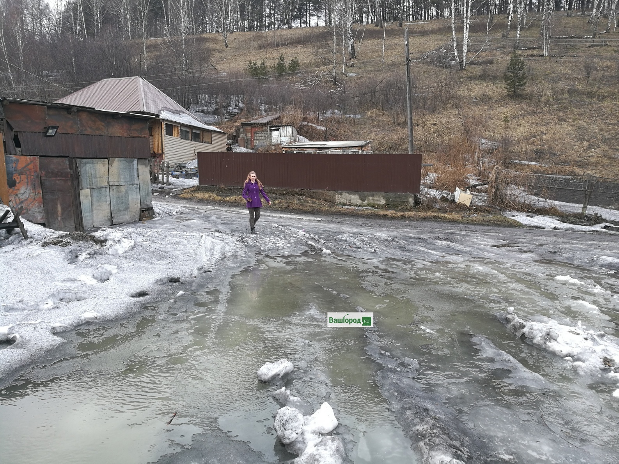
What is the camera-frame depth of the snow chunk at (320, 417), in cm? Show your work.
Edge pixels: (303, 429), (330, 406)
True span across the line of sight ≈ 29.2 cm
Span in the image = √((330 − 303)² + (429 − 406)²) = 35 px
Focal length ≈ 380 px
Distance from the camera = focal length × true span / span in the image = 380 × 29.2 / 35 = 317.0 cm
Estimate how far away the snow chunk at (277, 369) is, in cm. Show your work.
Edge pixels: (257, 375), (292, 363)
True span across the line of sight ≈ 38.3 cm
Span in the image = √((292 − 257)² + (375 − 363)²) = 37 px
Distance from the camera = focal length × true span / span in the image = 380 × 38.3 / 37 = 393.4 cm
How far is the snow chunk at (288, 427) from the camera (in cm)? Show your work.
Edge pixels: (286, 406), (286, 444)
True span across the line of sight ≈ 31.2 cm
Span in the image = 444 − 406 = 38 px
Distance from the camera = focal length × true span / span in the image = 380 × 31.2 / 38 = 312.0 cm
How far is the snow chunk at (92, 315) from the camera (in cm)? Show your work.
Edge pixels: (81, 315), (101, 314)
True span across the line of sight ≈ 25.9 cm
Span in the image = √((101 − 81)² + (315 − 314)²) = 20 px
Distance from the camera = focal length × true span / span in the image = 380 × 25.9 / 20 = 492.1 cm
